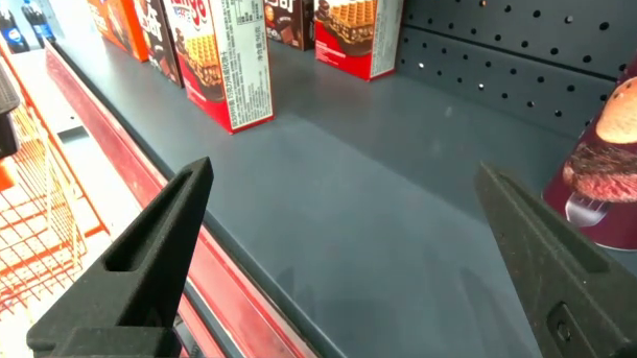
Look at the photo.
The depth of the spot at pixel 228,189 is 27.4cm.
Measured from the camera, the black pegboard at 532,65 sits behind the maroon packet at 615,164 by 12.0cm.
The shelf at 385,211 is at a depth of 25.7cm.
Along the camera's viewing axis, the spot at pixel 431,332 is 18.9cm out.
